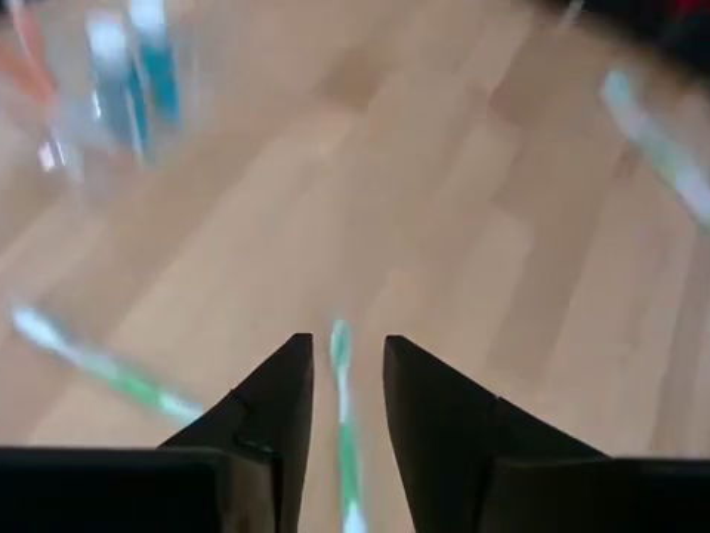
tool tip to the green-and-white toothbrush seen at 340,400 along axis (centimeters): 18.2
